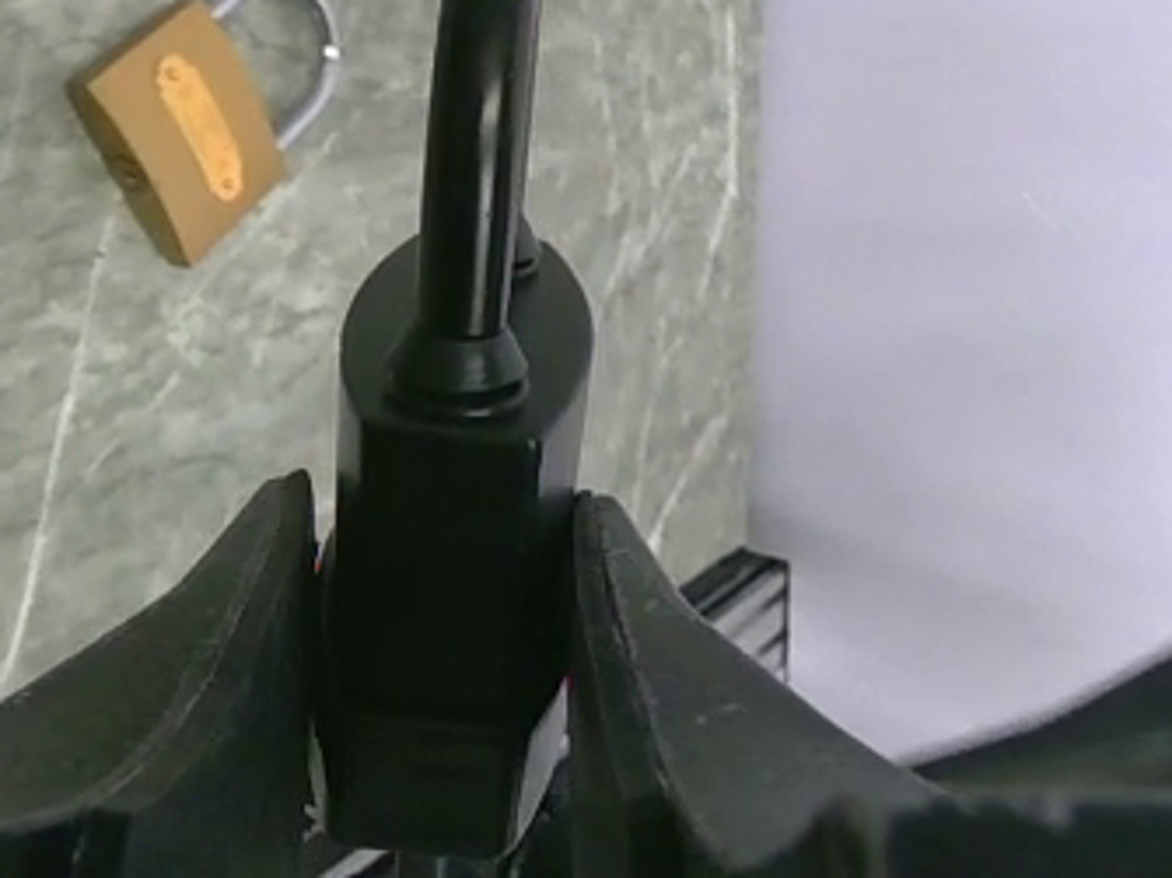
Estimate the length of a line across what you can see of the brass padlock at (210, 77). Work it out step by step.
Physical size ≈ 6.3 cm
Edges: (167, 18), (282, 177)
Apparent size = √((282 − 167)² + (177 − 18)²) = 196 px
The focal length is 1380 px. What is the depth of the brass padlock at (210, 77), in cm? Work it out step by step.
Depth = focal length × physical size ÷ apparent size = 1380 × 6.3 ÷ 196 = 44.4 cm
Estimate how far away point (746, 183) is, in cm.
76.1
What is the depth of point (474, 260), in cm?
11.9
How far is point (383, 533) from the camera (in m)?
0.12
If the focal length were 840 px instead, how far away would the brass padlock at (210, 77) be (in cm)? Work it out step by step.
Depth = focal length × physical size ÷ apparent size = 840 × 6.3 ÷ 196 = 27.0 cm
